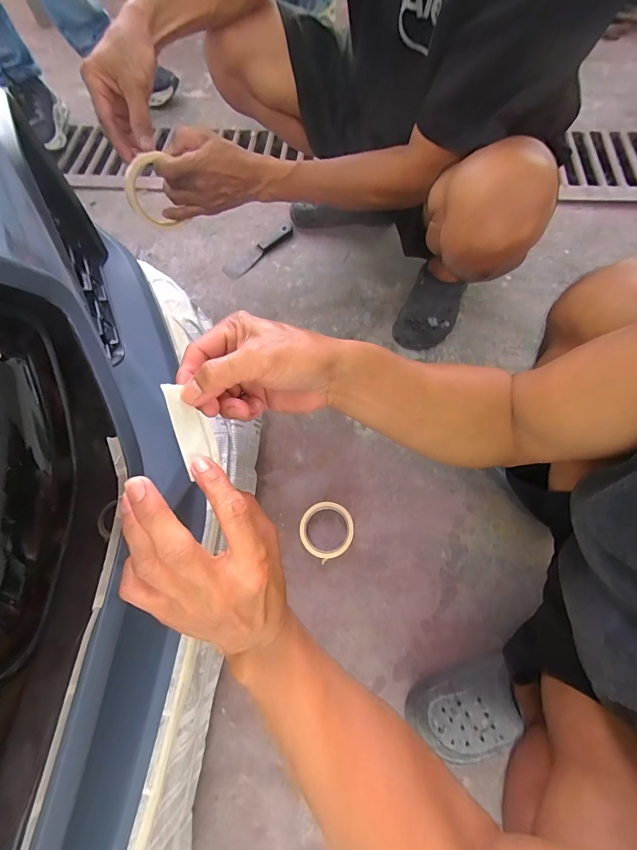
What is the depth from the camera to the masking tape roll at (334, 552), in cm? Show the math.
Edge pixels: (323, 501), (323, 564)
True span parallel to the image plane ~ 11.5 cm
Apparent span = 564 - 501 = 63 px
Focal length ~ 360 px
Depth = focal length * true span / apparent span = 360 * 11.5 / 63 = 65.7 cm
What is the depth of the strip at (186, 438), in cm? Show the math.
Edge pixels: (162, 383), (193, 480)
True span parallel to the image plane ~ 7.1 cm
Apparent span = sqrt((193 - 162)**2 + (480 - 383)**2) = 102 px
Depth = focal length * true span / apparent span = 360 * 7.1 / 102 = 25.1 cm
